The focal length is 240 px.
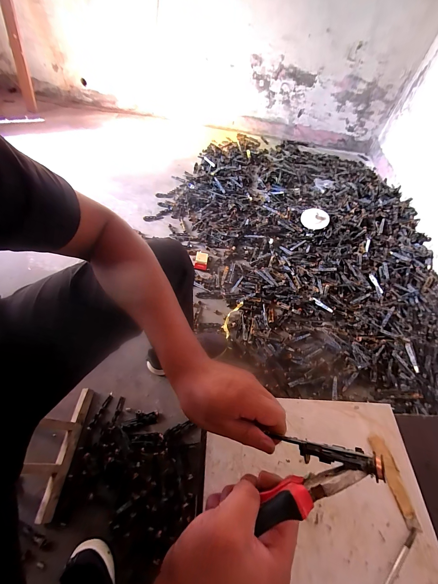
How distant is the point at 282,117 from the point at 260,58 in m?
0.384

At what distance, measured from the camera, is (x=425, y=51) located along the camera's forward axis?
145.0 centimetres

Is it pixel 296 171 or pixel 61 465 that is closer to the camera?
pixel 61 465

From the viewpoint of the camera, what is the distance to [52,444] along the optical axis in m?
0.674

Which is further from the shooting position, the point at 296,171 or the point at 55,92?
the point at 55,92

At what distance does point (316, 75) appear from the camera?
1582mm

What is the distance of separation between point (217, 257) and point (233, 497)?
103.8 cm

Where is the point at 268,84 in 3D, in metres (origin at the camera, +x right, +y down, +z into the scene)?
(0.350, -1.476, 1.699)

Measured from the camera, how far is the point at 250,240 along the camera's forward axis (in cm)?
122.9

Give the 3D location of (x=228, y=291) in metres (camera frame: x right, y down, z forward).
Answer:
(0.040, -0.002, 1.061)

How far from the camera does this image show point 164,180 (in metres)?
1.538

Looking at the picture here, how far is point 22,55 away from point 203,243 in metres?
1.874

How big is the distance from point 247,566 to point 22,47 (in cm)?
271.5

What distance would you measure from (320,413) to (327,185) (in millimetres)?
1591

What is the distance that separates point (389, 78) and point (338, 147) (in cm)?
45.8

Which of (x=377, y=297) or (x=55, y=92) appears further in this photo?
(x=55, y=92)

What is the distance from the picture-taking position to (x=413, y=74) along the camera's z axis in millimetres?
1517

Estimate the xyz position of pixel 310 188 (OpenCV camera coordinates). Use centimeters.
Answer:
(59.7, -67.8, 156.5)

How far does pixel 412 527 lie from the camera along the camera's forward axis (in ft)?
1.003

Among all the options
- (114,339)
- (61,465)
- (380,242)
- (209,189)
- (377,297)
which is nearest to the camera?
(114,339)

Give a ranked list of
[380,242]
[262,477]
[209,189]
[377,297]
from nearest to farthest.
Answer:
1. [262,477]
2. [377,297]
3. [380,242]
4. [209,189]

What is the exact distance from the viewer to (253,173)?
1642 millimetres

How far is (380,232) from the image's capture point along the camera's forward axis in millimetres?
1296
